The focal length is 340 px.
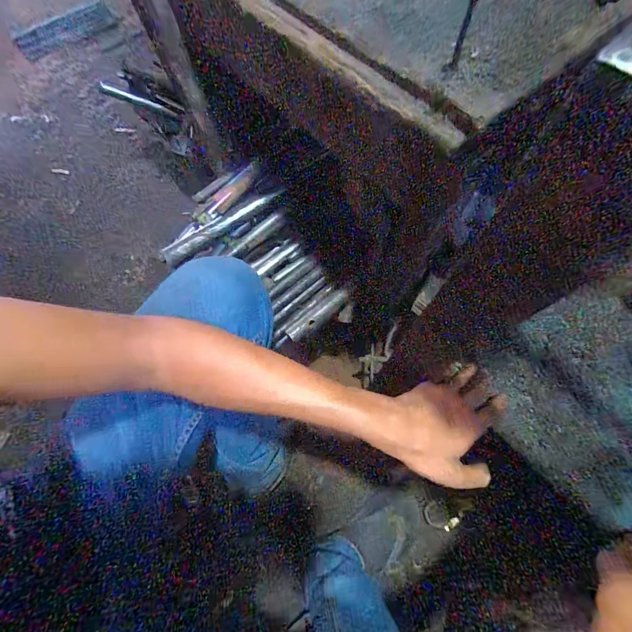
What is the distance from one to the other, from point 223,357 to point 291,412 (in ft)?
0.268

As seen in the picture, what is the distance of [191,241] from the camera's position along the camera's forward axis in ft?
1.784

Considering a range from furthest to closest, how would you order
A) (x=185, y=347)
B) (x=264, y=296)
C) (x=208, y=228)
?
(x=208, y=228) > (x=264, y=296) > (x=185, y=347)

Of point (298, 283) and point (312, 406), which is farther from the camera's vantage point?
point (298, 283)

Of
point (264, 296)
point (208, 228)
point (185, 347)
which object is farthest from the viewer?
point (208, 228)

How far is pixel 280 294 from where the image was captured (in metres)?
0.546

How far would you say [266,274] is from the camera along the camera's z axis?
0.579 m

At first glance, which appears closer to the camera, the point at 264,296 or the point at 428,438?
the point at 428,438

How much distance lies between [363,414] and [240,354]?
126 mm

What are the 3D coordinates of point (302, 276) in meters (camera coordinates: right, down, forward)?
(-0.023, -0.065, 0.556)

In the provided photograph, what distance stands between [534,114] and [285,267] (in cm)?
38.3

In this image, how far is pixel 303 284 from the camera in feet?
1.809

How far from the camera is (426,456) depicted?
311mm

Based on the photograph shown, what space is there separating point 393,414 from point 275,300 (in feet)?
0.944

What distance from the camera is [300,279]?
551 mm

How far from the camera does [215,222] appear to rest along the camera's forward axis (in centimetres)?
54.4

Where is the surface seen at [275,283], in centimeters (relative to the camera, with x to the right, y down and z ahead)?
(-6.8, -5.5, 56.5)

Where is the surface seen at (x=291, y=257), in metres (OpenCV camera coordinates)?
(-0.041, -0.100, 0.576)

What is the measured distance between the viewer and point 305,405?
0.310 m

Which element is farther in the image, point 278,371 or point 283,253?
point 283,253

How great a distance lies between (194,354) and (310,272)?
29.6 cm

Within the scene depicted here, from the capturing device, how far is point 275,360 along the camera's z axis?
1.069 ft

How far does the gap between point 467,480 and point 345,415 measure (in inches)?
5.28
